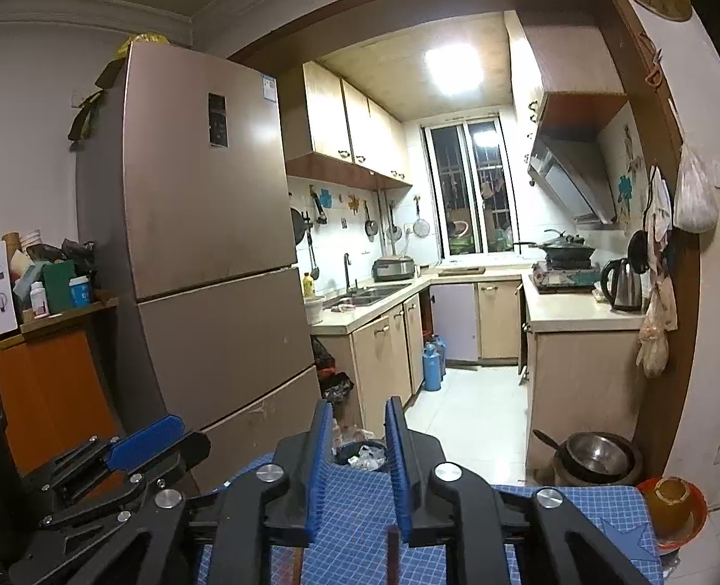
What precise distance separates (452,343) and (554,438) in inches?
63.74

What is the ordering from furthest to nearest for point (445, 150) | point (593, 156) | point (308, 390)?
point (445, 150), point (593, 156), point (308, 390)

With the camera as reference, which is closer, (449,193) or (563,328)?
(563,328)

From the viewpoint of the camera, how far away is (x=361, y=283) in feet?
9.31

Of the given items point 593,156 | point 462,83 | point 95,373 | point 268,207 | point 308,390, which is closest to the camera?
point 95,373

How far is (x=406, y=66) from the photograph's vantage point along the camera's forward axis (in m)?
1.90

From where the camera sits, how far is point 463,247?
3172 millimetres

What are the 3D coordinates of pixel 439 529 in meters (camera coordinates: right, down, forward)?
(0.018, 0.053, 0.061)

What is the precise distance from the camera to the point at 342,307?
1.96 metres

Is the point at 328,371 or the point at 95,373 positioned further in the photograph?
the point at 328,371

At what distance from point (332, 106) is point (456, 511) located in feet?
6.97

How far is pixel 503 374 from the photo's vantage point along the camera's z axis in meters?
2.50

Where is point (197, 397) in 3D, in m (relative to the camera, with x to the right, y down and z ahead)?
(-0.401, 0.252, 0.737)

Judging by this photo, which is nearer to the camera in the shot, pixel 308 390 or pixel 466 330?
pixel 308 390

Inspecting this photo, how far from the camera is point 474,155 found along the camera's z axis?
9.631 feet

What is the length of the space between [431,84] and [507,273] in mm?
1607

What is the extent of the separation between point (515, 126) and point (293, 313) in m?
2.80

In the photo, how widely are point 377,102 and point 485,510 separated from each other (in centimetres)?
295.0

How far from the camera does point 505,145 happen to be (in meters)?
2.77

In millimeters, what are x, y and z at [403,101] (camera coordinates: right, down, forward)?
(365, -1622, 2526)

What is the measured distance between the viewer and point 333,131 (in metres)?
1.82

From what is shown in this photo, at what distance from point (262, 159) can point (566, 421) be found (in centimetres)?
150.6

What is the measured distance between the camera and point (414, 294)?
2.44 meters
